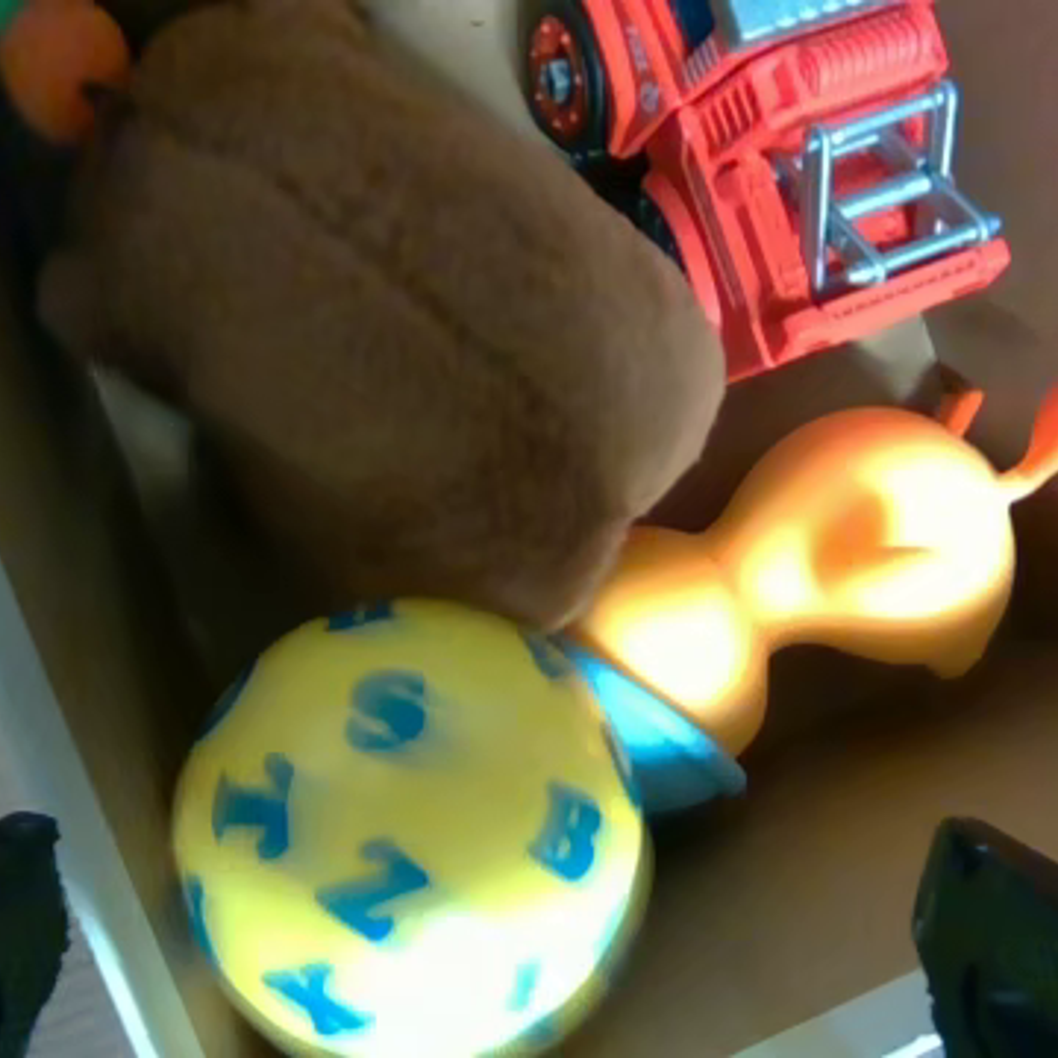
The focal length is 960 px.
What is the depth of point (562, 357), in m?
0.13
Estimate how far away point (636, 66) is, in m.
0.16
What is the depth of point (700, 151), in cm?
15.9
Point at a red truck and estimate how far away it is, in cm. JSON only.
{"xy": [780, 101], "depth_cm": 14.9}
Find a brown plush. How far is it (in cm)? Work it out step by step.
Position in the image: (342, 268)
Opposite edges: (127, 100), (625, 531)
Size in pixels = sqrt((625 - 127)^2 + (531 - 100)^2) = 659 px
True size ≈ 9.5 cm
Distance from the camera = focal length * true size / size in pixels = 960 * 9.5 / 659 = 13.8 cm
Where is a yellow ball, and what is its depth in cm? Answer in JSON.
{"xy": [415, 856], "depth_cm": 11.6}
